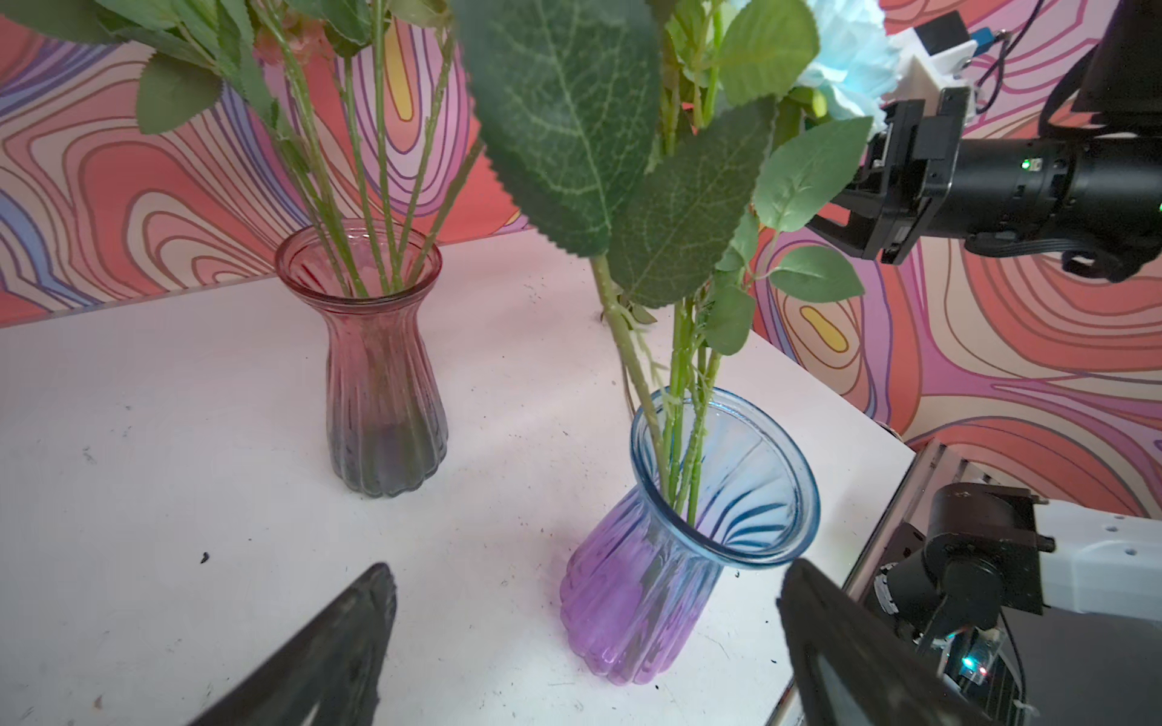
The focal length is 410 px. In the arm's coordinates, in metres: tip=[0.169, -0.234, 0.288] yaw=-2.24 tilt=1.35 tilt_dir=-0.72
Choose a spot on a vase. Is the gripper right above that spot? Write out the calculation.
Vase: pixel (643, 570)
Spot straight below the gripper: below the picture
Offset right in the picture ≈ 0.072 m
Offset up in the picture ≈ 0.072 m
Picture right, in the arm's axes = (cos(yaw), sin(yaw)) = (cos(-2.24), sin(-2.24)) = (-0.620, -0.784)
Picture up, in the arm's axes = (-sin(yaw), cos(yaw)) = (0.784, -0.620)
Move = offset right × picture right + offset up × picture up = 0.072 × (-0.620, -0.784) + 0.072 × (0.784, -0.620) = (0.012, -0.101) m
New position = tip + move = (0.169, -0.234) + (0.012, -0.101) = (0.181, -0.335) m
Distance to move = √(0.012² + (-0.101)²) = 0.102 m
Lined up (within 0.02 m)? 0.102 ≥ 0.02, so no
